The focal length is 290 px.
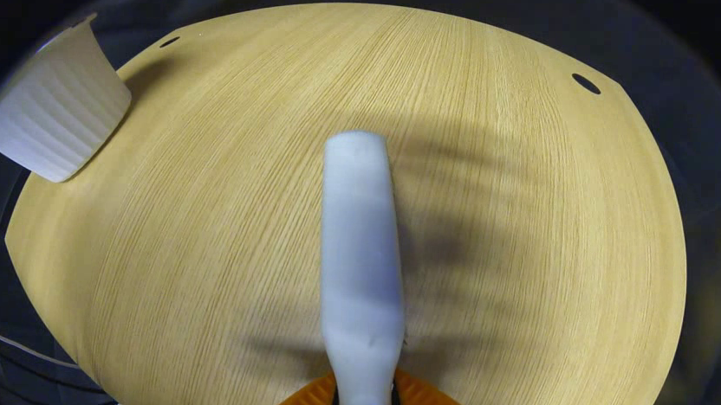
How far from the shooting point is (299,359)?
0.141 meters

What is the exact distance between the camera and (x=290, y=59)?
10.32 inches

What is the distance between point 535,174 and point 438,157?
3.30 inches

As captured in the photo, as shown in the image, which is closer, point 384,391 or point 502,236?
point 384,391

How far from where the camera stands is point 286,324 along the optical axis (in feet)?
0.497

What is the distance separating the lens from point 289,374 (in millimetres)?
136

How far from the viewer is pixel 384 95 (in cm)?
22.9

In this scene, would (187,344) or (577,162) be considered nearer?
(187,344)

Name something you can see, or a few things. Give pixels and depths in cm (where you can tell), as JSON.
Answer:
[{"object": "pale broom", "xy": [361, 280]}, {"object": "desk", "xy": [536, 220], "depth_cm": 17.6}, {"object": "ribbed white garbage bin", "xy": [55, 120]}]

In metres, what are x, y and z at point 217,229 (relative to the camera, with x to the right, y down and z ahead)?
(-0.103, 0.019, 0.181)

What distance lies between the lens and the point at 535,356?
0.431ft

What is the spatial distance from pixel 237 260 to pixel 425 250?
125 millimetres

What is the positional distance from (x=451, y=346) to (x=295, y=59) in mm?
328

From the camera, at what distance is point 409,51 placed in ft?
0.866

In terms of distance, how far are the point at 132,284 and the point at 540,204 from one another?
335 millimetres

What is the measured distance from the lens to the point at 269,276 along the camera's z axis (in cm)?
16.6

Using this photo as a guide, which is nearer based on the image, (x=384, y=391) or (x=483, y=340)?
(x=384, y=391)

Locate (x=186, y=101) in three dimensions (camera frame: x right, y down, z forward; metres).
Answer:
(-0.186, -0.137, 0.244)
